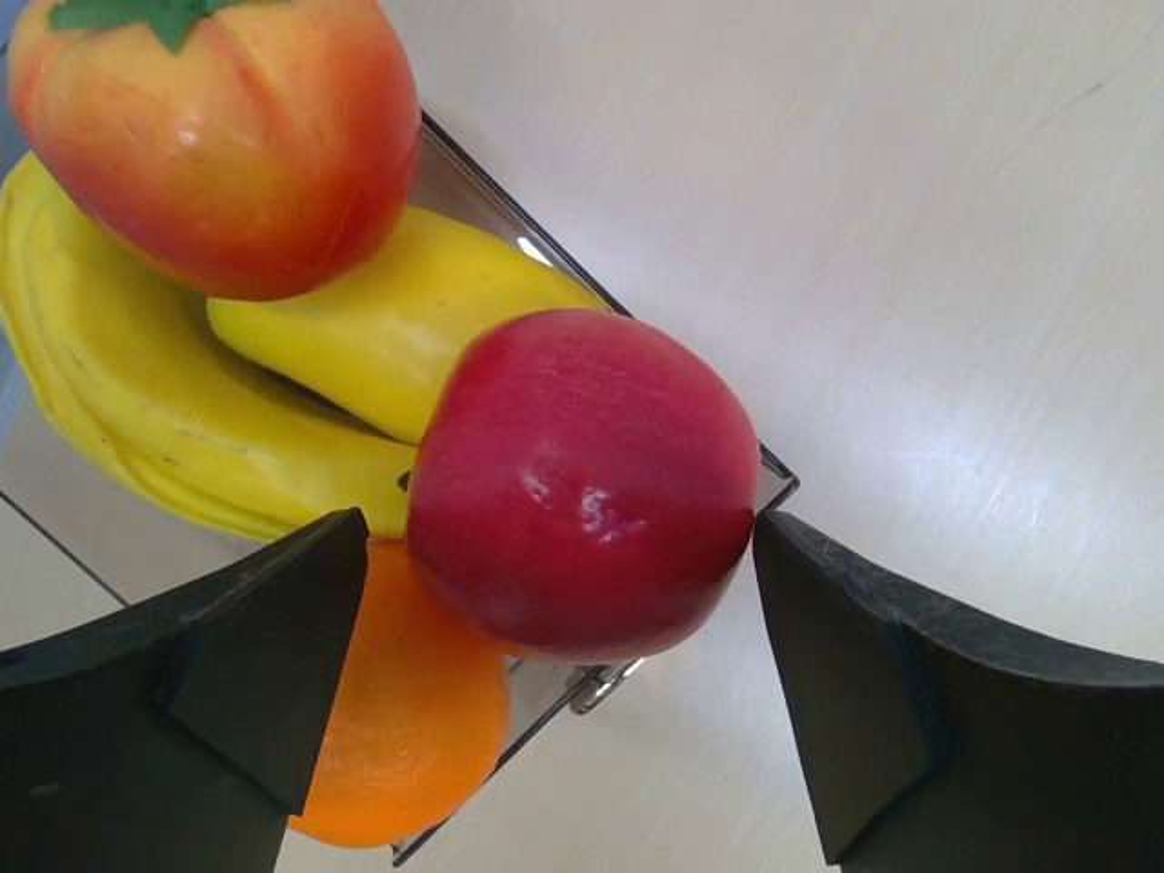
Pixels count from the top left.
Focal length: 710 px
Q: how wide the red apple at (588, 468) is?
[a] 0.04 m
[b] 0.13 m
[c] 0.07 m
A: c
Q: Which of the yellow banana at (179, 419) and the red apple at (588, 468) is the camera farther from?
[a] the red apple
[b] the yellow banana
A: b
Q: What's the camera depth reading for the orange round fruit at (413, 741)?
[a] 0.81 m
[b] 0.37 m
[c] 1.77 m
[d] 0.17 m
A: d
